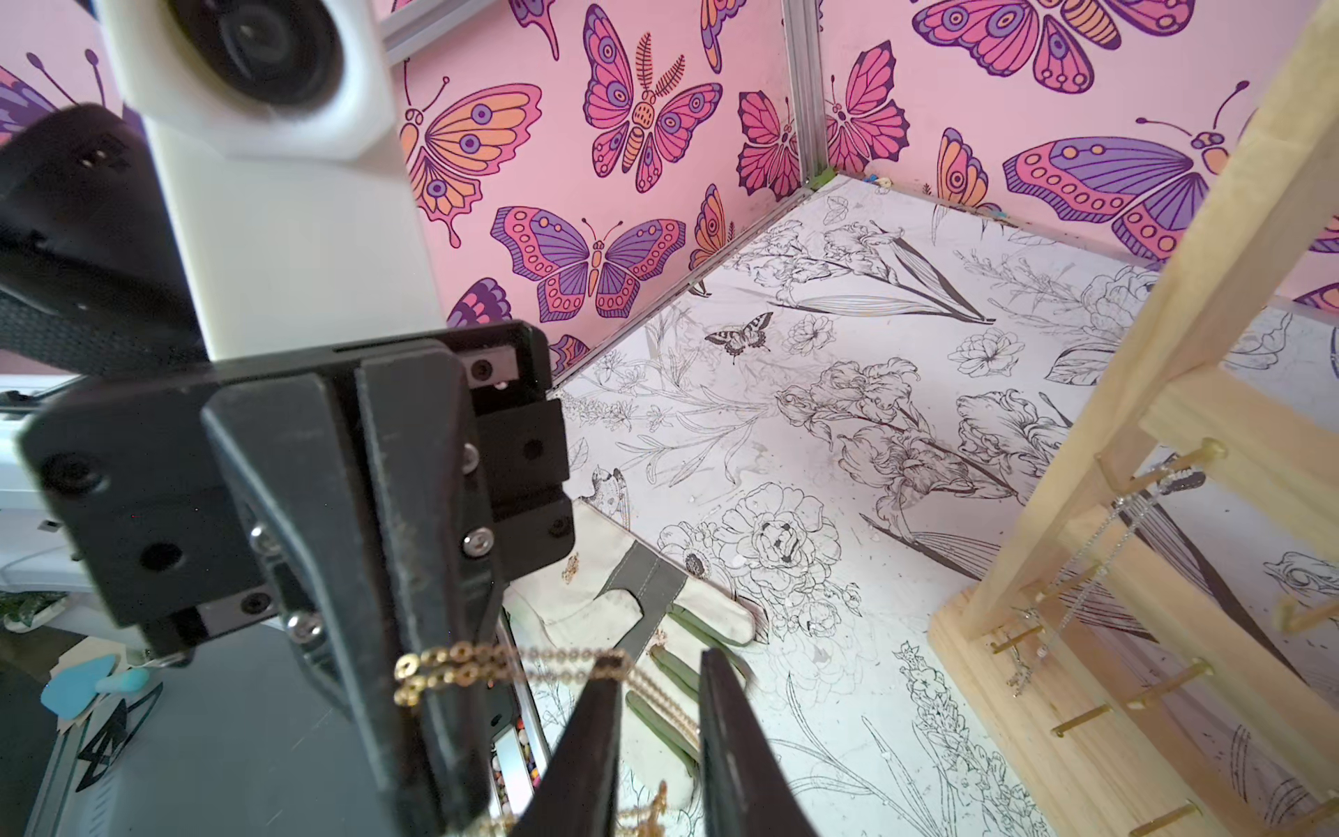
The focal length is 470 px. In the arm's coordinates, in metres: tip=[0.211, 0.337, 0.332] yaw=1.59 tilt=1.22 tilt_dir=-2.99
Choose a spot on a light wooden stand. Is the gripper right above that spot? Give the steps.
Light wooden stand: pixel (1123, 777)
Going straight down, the gripper lands at: (824, 811)
Error right in the image ≈ 0.172 m
Error up in the image ≈ 0.012 m
Image right, in the arm's axes = (cos(yaw), sin(yaw)) = (cos(1.59), sin(1.59)) = (-0.019, 1.000)
Image up, in the arm's axes = (-sin(yaw), cos(yaw)) = (-1.000, -0.019)
Move = error right * image right + error up * image up = 0.172 * (-0.019, 1.000) + 0.012 * (-1.000, -0.019) = (-0.015, 0.172) m
New position = tip + move = (0.211, 0.337) + (-0.015, 0.172) = (0.196, 0.509) m
Length of the move = sqrt((-0.015)^2 + 0.172^2) = 0.173 m
Lined up (within 0.02 m)? 0.173 >= 0.02, so no
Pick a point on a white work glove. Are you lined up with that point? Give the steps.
White work glove: pixel (560, 612)
Going straight down, the gripper lands at: (824, 811)
Error right in the image ≈ -0.218 m
Error up in the image ≈ 0.146 m
Image right, in the arm's axes = (cos(yaw), sin(yaw)) = (cos(1.59), sin(1.59)) = (-0.019, 1.000)
Image up, in the arm's axes = (-sin(yaw), cos(yaw)) = (-1.000, -0.019)
Move = error right * image right + error up * image up = -0.218 * (-0.019, 1.000) + 0.146 * (-1.000, -0.019) = (-0.142, -0.221) m
New position = tip + move = (0.211, 0.337) + (-0.142, -0.221) = (0.069, 0.116) m
Length of the move = sqrt((-0.142)^2 + (-0.221)^2) = 0.263 m
Lined up (within 0.02 m)? 0.263 >= 0.02, so no
